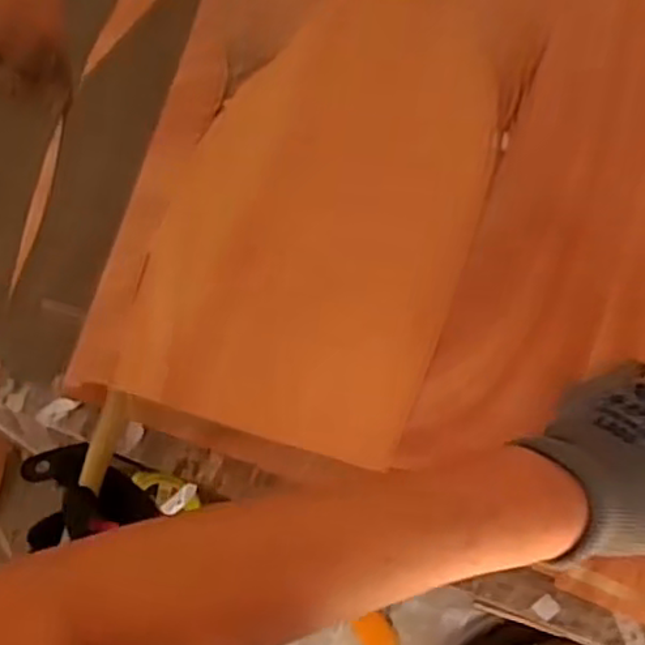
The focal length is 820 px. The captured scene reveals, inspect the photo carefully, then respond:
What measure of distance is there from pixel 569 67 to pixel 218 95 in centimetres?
22.8

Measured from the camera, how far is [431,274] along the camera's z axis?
0.537m

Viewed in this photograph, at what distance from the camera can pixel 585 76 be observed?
580 mm

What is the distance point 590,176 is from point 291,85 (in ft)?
0.653

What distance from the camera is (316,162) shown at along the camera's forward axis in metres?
0.549

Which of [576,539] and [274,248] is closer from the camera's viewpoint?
[576,539]

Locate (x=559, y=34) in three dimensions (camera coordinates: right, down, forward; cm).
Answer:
(15.1, -18.0, 58.9)

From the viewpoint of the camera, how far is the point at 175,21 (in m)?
0.643

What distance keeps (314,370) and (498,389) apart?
115mm

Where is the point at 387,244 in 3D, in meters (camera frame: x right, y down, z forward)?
(0.039, -0.045, 0.541)

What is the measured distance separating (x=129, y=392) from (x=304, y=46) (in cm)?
25.1

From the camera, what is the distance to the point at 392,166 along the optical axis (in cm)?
55.3

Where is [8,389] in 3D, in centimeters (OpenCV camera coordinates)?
(-22.6, 5.0, 57.2)

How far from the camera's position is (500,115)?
1.874ft

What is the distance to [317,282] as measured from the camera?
53.1 centimetres

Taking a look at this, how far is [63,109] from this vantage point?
0.638 m

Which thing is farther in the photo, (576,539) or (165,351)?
(165,351)

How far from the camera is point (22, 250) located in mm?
608

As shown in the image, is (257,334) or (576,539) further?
(257,334)

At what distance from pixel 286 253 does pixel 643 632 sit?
0.328m

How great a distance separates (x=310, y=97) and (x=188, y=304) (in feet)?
0.512
